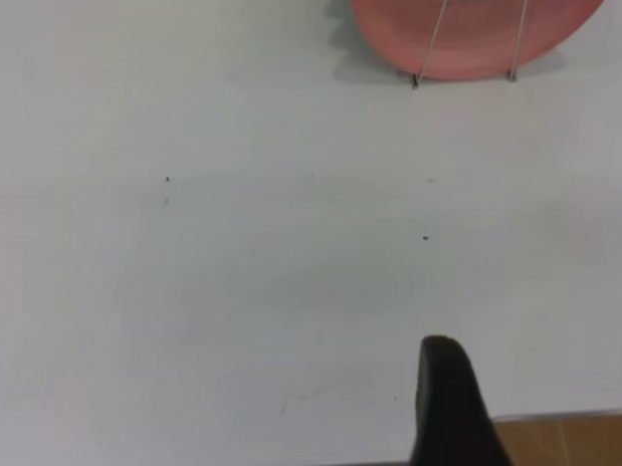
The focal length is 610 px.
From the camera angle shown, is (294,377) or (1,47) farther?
(1,47)

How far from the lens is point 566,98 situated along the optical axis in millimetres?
521

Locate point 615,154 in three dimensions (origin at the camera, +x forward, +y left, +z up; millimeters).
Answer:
(494, -243, 63)

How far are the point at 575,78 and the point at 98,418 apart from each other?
18.21 inches

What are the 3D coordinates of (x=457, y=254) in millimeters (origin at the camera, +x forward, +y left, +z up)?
(460, -110, -16)

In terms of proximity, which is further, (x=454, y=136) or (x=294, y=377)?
(x=454, y=136)

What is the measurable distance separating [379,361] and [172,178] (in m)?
0.222

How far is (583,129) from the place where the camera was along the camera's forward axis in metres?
0.506

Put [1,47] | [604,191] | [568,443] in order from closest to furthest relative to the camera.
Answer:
[568,443] → [604,191] → [1,47]

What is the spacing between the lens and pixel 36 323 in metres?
0.452

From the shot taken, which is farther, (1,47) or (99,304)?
(1,47)

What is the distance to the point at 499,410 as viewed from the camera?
16.05 inches

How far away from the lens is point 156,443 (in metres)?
0.408

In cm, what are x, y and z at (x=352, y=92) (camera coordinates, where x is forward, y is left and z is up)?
(53.4, -3.6, 12.1)

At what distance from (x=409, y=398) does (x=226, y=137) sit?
0.259m

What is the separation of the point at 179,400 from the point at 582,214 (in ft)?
1.072

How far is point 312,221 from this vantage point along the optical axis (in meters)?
0.479

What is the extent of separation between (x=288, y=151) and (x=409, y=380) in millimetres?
210

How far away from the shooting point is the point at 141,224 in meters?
0.485

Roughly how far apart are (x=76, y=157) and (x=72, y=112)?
0.153 feet

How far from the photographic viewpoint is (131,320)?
44.9 centimetres

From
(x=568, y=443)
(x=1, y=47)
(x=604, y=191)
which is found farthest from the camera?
(x=1, y=47)

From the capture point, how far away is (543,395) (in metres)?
0.411
